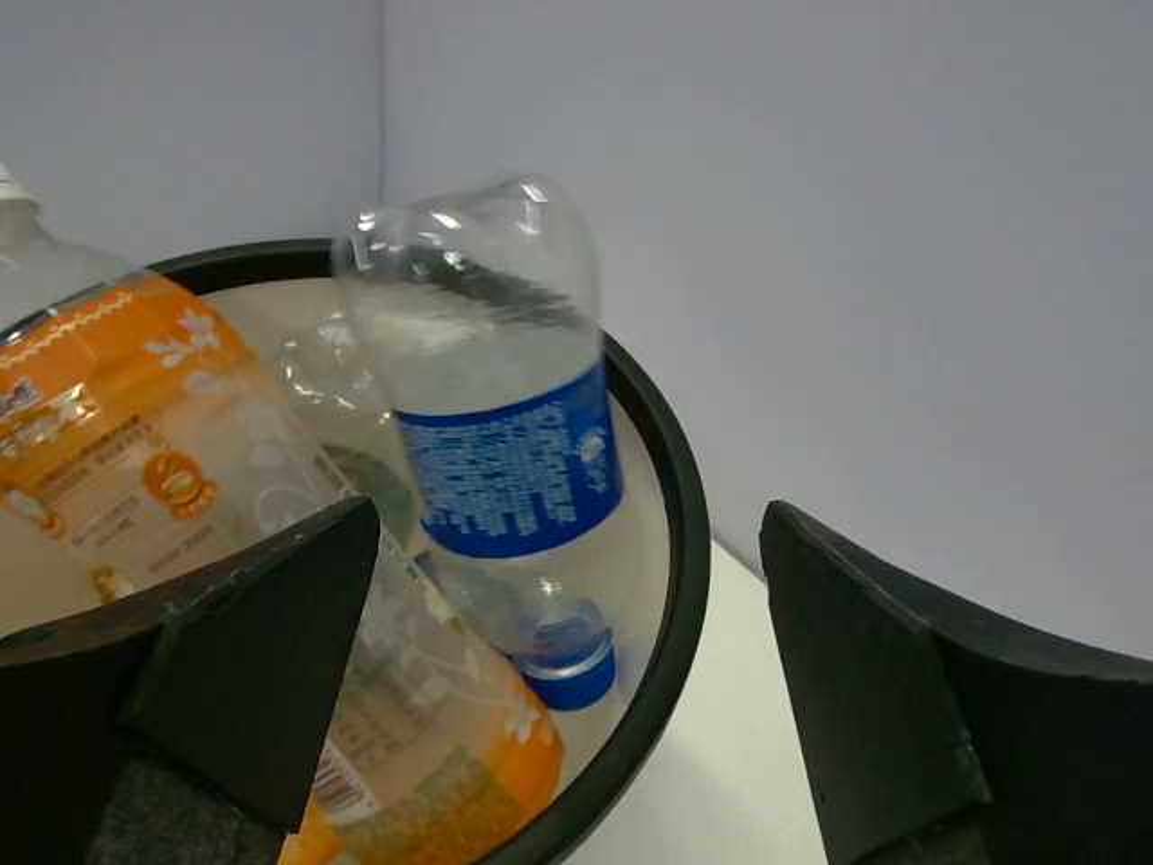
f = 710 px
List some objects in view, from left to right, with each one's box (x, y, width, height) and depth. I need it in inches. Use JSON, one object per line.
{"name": "orange label plastic bottle", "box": [0, 274, 348, 328], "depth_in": 5.8}
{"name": "black rimmed bin", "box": [153, 240, 557, 625], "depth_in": 5.3}
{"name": "orange label plastic bottle", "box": [313, 532, 251, 333], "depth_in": 6.8}

